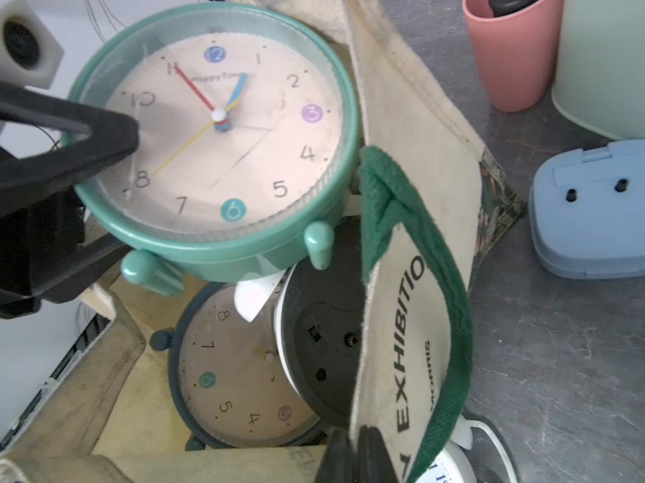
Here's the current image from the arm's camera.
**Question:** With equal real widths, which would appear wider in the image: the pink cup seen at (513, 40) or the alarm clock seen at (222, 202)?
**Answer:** The alarm clock.

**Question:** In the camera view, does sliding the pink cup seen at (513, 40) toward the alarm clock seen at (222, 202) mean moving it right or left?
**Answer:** Left.

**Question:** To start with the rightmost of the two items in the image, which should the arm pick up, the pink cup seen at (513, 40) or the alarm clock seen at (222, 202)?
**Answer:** The pink cup.

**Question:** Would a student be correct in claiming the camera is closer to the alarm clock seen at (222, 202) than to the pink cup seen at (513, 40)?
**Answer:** Yes.

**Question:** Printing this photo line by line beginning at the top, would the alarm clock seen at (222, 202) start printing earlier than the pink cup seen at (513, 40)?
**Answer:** No.

